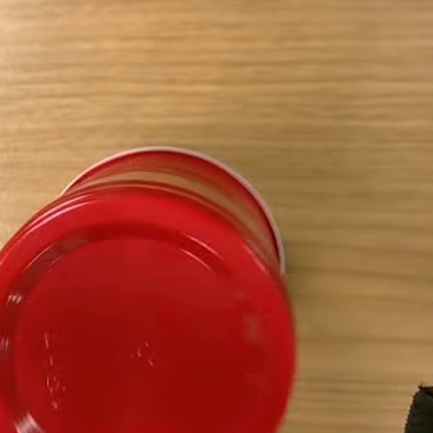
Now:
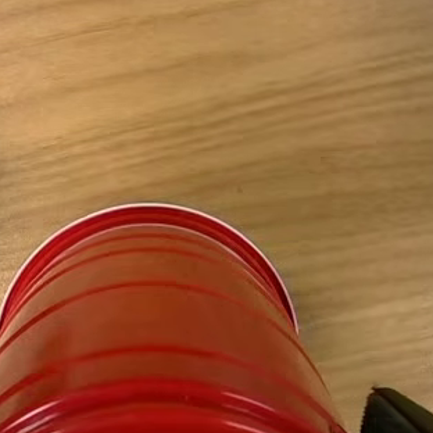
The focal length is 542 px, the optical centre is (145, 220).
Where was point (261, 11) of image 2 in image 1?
out of view
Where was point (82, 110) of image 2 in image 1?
[358, 355]
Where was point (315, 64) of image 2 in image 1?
out of view
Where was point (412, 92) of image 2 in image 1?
out of view
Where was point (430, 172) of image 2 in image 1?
out of view
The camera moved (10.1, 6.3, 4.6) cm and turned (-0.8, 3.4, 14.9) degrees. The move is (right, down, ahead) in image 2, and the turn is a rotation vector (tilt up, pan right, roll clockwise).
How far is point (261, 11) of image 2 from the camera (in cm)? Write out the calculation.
In image 1: out of view, so can't triangulate
Depth ~ 16.7 cm
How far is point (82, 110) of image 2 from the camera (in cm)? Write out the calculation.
In image 1: (358, 355)
Lens distortion: small
Without the rotation = (358, 355) rotated by (0.8, -3.4, -14.9) degrees = (347, 290)
Shift in x = 347 - 82 = 265 px
Pixels from centre = 347 - 145 = 202 px
Depth = (focal length * move right - pixels from centre * move ahead) / shift = (542 * 10.1 - 202 * 4.6) / 265 = (5474.2 - 929.2) / 265 = 4545 / 265 = 17.2 cm
